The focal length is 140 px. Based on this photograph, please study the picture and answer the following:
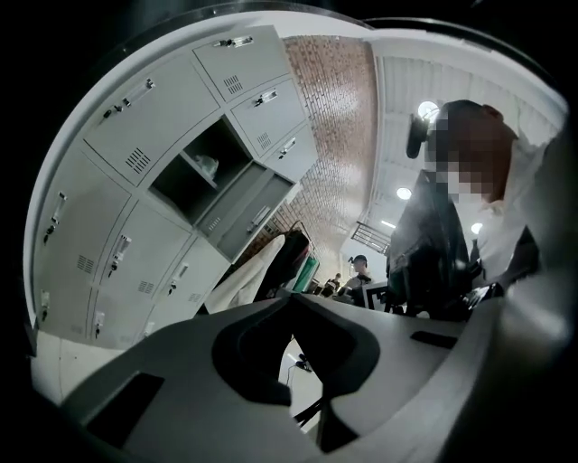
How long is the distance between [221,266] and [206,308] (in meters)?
0.656

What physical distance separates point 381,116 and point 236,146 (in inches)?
155.84

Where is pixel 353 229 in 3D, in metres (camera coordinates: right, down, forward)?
(2.390, -0.061, 4.880)

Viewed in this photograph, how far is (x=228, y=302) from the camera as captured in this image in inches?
42.30

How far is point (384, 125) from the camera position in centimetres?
258.4

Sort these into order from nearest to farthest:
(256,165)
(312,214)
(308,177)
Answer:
1. (256,165)
2. (308,177)
3. (312,214)

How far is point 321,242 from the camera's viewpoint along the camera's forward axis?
9.628 ft

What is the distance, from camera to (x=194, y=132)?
37.5 cm

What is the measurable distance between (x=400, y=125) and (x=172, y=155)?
4.466 meters

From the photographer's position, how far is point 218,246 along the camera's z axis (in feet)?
1.713

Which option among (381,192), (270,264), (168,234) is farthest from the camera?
(381,192)

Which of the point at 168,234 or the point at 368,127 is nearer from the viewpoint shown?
the point at 168,234

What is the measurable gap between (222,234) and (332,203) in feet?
7.677

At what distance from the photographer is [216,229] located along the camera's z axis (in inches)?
20.78

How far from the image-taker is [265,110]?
519mm

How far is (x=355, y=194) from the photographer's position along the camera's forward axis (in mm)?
3365

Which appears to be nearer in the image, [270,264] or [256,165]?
[256,165]

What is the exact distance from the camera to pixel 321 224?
2.536m

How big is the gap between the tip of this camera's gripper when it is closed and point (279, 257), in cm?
125.8

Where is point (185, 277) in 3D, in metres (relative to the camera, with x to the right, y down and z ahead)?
(-0.542, 0.240, 0.585)

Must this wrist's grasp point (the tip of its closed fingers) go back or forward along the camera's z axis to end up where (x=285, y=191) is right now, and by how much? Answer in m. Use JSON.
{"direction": "forward", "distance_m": 0.457}

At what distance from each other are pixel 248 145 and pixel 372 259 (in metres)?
4.973

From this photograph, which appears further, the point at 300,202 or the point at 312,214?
the point at 312,214

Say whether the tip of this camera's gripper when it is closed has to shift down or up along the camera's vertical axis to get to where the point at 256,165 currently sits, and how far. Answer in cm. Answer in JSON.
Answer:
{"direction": "up", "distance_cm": 37.0}

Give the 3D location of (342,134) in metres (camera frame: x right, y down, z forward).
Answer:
(0.808, -1.492, 1.772)

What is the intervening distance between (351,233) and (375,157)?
276.0 centimetres

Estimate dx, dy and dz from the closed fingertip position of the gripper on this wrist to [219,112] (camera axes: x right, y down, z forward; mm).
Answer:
(-283, -516, 288)
